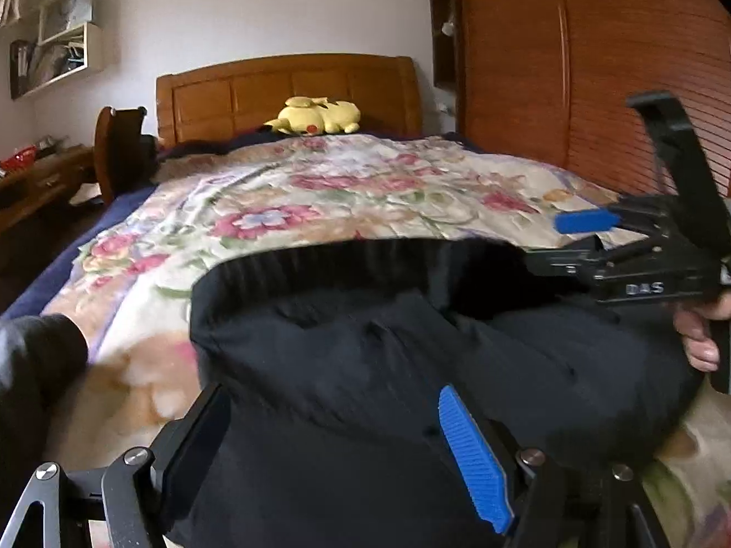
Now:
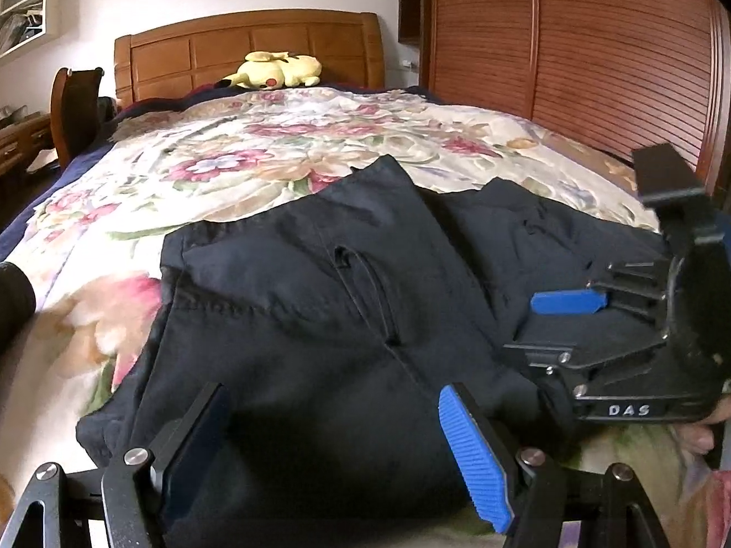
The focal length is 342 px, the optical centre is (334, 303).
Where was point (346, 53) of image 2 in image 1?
[384, 98]
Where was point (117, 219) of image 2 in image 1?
[167, 273]
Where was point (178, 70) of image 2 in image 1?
[220, 112]
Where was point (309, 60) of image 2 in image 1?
[348, 106]
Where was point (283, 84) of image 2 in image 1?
[323, 131]
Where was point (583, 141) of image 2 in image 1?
[617, 188]
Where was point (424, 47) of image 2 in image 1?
[459, 93]
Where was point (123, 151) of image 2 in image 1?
[167, 194]
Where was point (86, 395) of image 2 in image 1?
hidden
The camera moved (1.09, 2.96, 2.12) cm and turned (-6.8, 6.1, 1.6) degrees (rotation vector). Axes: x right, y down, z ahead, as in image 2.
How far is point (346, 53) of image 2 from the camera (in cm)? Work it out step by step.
Same point in image 1: (384, 98)
Lens distortion: too large to triangulate
Estimated depth ≈ 148.3 cm
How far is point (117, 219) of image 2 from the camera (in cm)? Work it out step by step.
Same point in image 1: (167, 273)
Lens distortion: too large to triangulate
Estimated depth ≈ 40.0 cm
